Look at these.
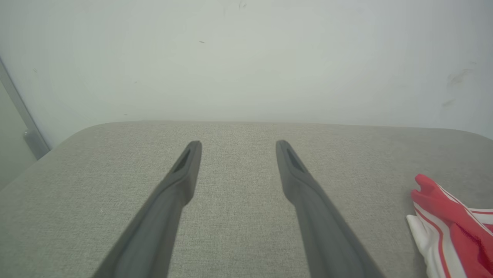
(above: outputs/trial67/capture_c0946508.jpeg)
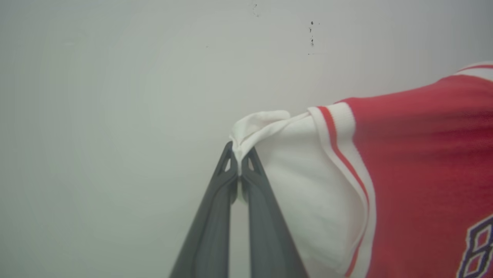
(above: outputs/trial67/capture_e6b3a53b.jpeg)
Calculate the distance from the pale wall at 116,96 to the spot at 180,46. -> Looks like 12.3 centimeters.
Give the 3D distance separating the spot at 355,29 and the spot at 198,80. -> 26.7 centimeters or so.
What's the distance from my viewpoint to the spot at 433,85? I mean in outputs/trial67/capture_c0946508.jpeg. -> Approximately 59.5 centimeters.
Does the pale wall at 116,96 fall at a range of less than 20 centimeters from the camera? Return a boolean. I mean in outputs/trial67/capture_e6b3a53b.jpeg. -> false
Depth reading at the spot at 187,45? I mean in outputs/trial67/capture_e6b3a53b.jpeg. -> It's roughly 28.7 centimeters from the lens.
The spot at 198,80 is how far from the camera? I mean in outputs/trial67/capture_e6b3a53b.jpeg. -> About 29.1 centimeters.
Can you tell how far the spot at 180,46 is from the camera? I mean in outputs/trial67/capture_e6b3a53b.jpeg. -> Somewhere near 28.6 centimeters.
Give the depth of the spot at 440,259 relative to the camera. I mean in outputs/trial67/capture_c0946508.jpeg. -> Its depth is about 18.4 centimeters.
